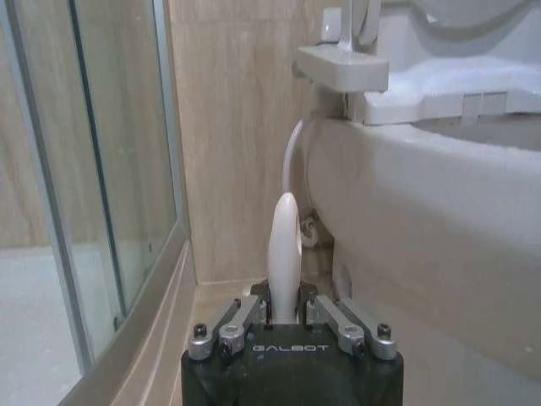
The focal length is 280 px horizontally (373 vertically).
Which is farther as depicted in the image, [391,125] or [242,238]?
[242,238]

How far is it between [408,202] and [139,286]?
20.93 inches

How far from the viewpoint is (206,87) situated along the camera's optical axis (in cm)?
75.6

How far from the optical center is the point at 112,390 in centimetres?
40.9

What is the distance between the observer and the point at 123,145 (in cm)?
54.6

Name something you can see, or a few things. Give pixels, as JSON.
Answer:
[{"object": "toilet brush", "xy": [285, 259]}]

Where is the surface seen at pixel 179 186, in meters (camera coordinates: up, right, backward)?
(0.041, -0.262, -0.775)

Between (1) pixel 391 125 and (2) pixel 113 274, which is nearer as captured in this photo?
(1) pixel 391 125

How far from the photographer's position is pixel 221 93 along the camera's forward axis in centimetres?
76.0

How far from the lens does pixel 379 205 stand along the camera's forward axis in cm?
41.0

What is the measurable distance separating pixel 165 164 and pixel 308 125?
385 millimetres

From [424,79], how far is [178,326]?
2.215 feet

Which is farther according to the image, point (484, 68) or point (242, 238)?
point (242, 238)

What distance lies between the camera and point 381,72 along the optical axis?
311mm

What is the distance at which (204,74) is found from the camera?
2.463 ft

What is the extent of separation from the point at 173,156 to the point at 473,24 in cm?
69.7

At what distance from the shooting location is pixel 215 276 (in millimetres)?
828

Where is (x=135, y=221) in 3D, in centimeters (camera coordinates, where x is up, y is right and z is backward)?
(-2.5, -29.5, -59.1)
